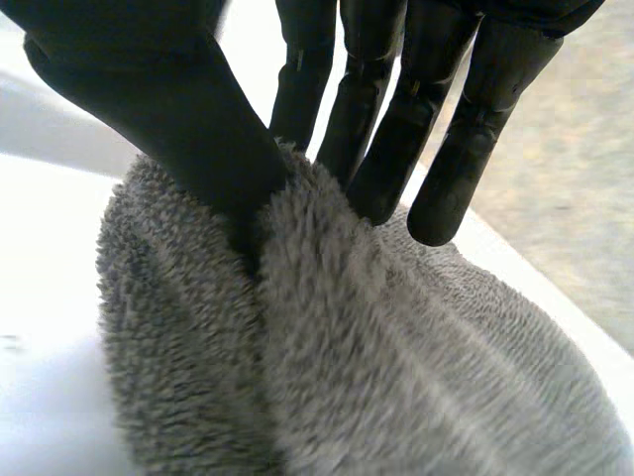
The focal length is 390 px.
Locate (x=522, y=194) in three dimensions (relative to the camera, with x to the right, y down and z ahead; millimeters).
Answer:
(360, -69, 668)

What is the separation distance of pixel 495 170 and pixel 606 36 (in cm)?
25.3

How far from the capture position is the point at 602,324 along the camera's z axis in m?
0.551

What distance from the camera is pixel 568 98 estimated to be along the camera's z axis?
63.6cm

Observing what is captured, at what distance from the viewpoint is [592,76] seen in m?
0.613

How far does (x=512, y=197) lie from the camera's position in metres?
0.681

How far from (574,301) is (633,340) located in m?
0.084

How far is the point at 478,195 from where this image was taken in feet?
2.400

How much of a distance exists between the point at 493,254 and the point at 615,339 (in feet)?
0.655

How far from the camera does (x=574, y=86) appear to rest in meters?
0.631

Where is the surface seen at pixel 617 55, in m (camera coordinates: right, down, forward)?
(0.465, -0.274, 0.591)

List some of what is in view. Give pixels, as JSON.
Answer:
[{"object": "fluffy towel", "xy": [348, 376]}]

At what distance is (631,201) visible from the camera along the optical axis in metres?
0.549

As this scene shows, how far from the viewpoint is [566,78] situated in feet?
2.108

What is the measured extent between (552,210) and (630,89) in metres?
0.201
